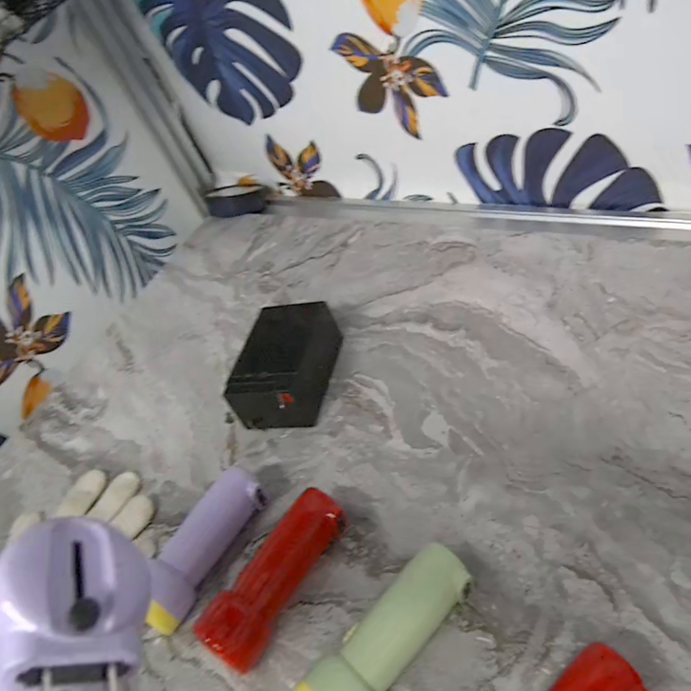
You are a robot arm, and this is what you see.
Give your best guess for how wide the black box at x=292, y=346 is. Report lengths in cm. 8.0 centimetres
